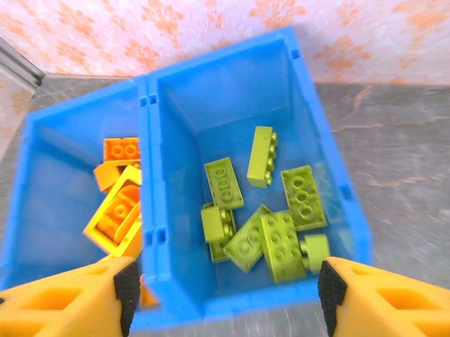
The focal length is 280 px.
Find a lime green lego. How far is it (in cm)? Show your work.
Position in the image: (261, 165)
Edges: (258, 186), (267, 127)
Apparent span = √((267 - 258)² + (186 - 127)²) = 60 px
Physical span ≈ 6.9 cm
Distance from the camera = focal length · physical span / apparent span = 280 · 6.9 / 60 = 32.2 cm
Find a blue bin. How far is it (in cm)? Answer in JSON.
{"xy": [194, 111], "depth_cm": 33.5}
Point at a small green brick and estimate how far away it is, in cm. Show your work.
Position in the image: (300, 189)
Edges: (295, 168), (311, 228)
Apparent span = √((311 - 295)² + (228 - 168)²) = 62 px
Physical span ≈ 6.5 cm
Distance from the camera = focal length · physical span / apparent span = 280 · 6.5 / 62 = 29.4 cm
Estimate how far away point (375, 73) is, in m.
0.33
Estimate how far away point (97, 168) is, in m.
0.37
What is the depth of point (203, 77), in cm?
29.0
